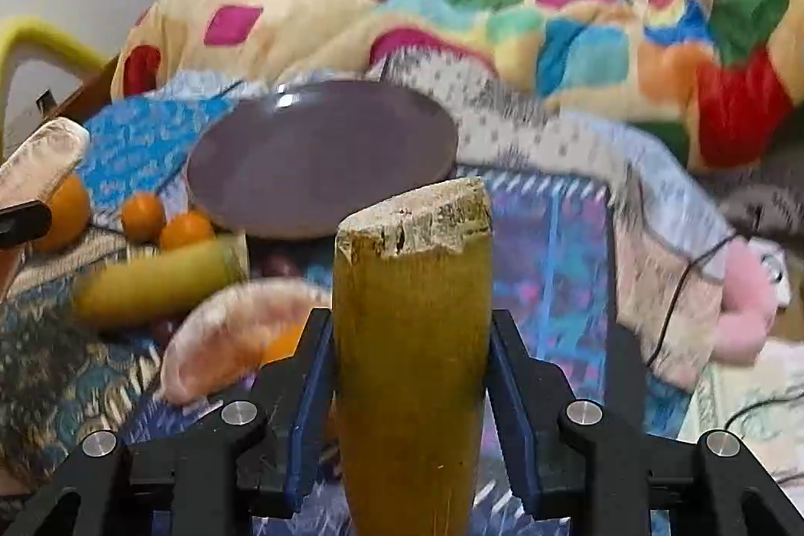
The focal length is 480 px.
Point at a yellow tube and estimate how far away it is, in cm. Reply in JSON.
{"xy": [17, 32], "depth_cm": 92.0}
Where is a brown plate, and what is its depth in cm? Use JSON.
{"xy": [297, 160], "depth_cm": 33.5}
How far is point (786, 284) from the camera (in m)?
0.43
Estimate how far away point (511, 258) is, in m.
0.27
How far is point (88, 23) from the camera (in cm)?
121.7
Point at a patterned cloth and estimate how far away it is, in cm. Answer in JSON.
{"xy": [697, 46], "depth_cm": 50.8}
